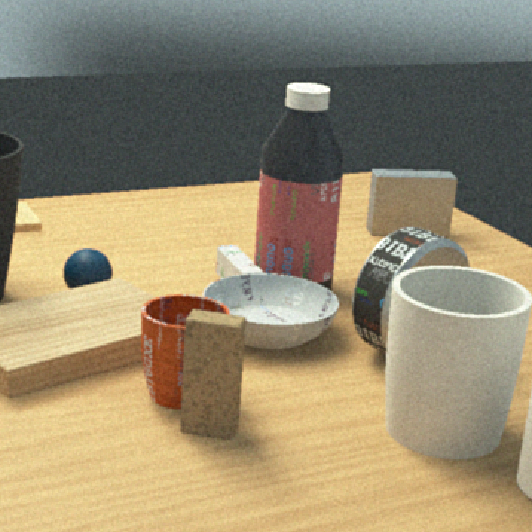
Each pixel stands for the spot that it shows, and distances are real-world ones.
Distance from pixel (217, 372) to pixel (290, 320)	18 centimeters
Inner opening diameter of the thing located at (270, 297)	9 centimeters
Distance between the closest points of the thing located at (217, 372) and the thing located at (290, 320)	10 centimeters
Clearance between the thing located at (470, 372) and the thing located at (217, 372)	8 centimeters
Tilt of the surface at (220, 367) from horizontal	90°
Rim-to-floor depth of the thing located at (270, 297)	2 centimeters
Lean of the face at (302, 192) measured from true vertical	0°
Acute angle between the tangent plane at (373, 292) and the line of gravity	15°
